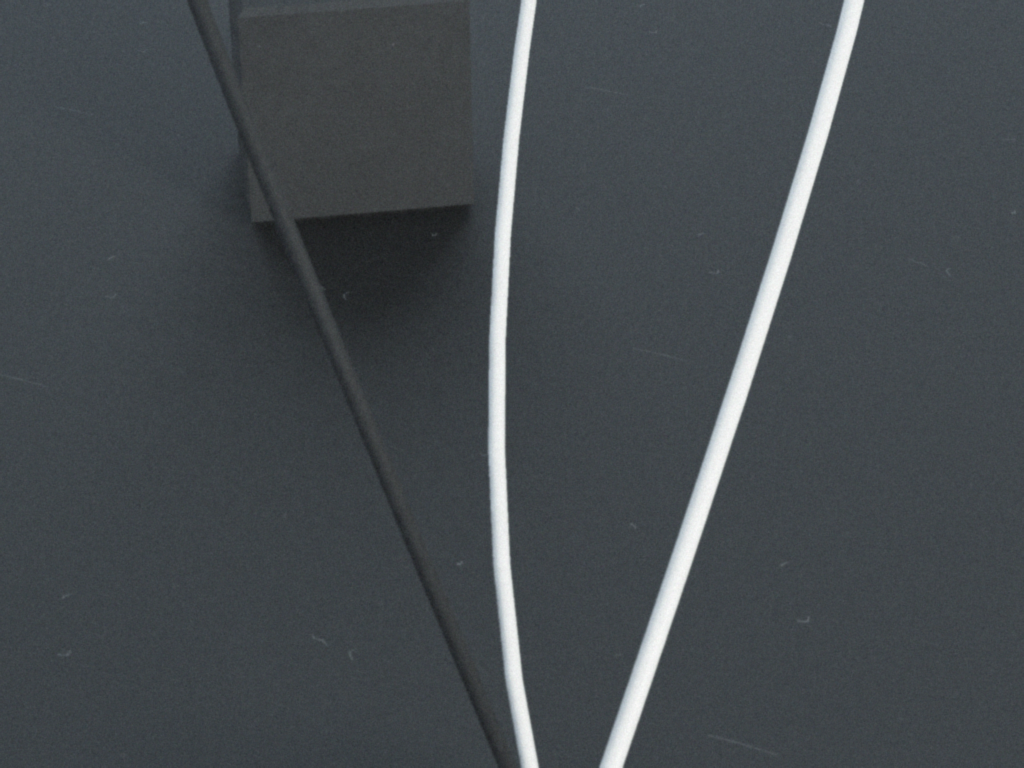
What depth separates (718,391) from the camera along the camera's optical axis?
0.786 meters

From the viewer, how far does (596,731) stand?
654 mm

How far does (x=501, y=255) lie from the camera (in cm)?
58.0

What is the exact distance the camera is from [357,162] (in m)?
0.870

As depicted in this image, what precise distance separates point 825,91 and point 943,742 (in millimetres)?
155

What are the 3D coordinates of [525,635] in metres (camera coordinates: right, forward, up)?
(0.003, 0.687, -0.061)

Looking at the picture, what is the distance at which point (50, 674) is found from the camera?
676mm

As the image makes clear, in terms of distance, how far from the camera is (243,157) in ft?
2.926

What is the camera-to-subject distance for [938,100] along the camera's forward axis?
94.9cm

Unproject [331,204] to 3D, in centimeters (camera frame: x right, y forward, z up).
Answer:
(-5.6, 87.5, 5.6)

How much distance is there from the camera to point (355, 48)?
0.850 m

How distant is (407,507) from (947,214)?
419 millimetres

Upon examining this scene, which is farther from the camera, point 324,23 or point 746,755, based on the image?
point 324,23

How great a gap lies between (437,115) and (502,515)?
1.073 ft

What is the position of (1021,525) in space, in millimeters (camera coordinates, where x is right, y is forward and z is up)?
(131, 726, -36)

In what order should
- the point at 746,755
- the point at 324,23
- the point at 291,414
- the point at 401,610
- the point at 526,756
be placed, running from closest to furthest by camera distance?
1. the point at 526,756
2. the point at 746,755
3. the point at 401,610
4. the point at 291,414
5. the point at 324,23

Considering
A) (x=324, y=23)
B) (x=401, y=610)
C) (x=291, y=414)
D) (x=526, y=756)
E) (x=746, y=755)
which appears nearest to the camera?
(x=526, y=756)

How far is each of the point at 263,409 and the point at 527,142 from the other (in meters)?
0.183

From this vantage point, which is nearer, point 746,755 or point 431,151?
point 746,755

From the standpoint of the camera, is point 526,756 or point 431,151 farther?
point 431,151

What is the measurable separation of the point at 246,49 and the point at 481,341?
0.117m

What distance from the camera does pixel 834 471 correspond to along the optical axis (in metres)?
0.750

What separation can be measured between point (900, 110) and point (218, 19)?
0.250 metres
